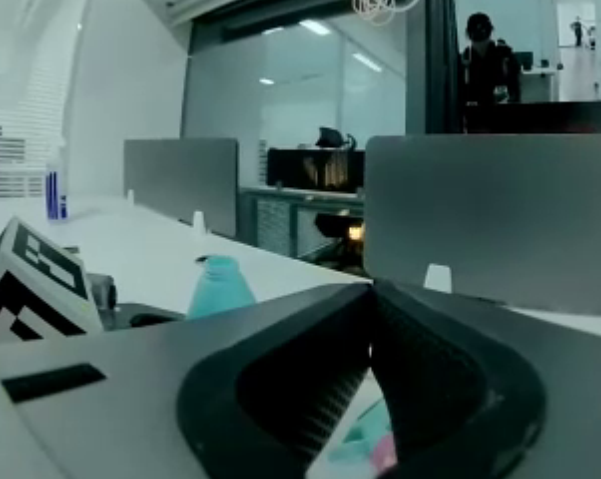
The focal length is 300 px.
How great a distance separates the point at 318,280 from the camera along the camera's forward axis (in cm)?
55.7

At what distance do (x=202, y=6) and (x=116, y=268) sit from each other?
126.8 centimetres

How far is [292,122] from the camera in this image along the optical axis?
1394 mm

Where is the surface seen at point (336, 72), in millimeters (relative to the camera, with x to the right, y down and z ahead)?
(138, -726, 1190)

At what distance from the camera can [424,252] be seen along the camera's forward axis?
44.2cm

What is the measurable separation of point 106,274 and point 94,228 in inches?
13.78

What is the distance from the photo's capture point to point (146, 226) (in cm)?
87.7

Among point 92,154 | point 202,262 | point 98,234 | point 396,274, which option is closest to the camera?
point 396,274

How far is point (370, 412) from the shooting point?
0.268 metres

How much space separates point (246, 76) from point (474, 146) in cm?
141.2

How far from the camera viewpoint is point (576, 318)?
319mm

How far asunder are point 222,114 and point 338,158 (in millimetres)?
705

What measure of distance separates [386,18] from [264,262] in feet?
2.443

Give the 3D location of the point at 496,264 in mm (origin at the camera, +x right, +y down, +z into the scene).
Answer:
(264, 49, 375)

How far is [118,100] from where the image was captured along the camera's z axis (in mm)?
1347

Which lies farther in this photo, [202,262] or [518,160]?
[202,262]

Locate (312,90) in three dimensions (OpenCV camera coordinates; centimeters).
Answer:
(3.6, -67.7, 128.8)

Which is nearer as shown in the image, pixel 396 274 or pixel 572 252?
pixel 572 252

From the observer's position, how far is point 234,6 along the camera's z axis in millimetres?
1281

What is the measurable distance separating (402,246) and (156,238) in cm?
60.7

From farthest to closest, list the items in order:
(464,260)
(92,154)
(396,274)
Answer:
(92,154) → (396,274) → (464,260)

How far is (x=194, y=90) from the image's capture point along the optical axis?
159.0cm
